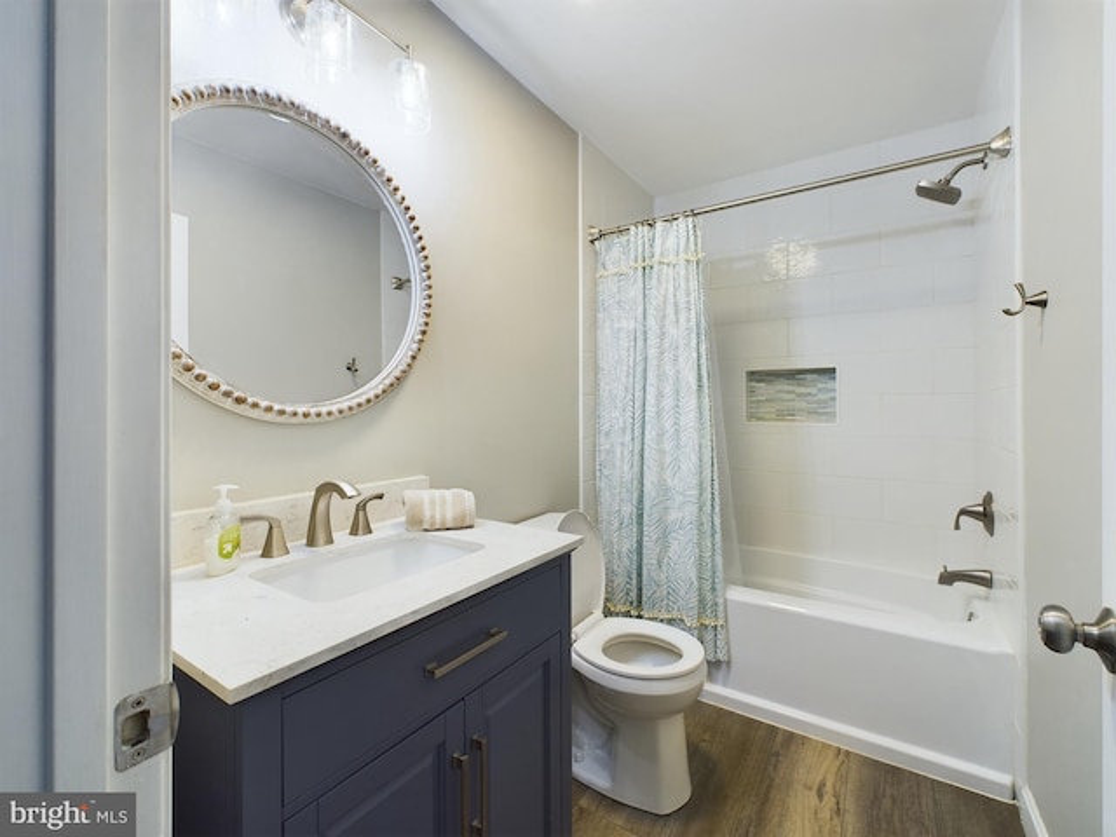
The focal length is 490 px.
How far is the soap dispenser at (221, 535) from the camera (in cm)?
96.5
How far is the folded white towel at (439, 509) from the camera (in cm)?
128.2
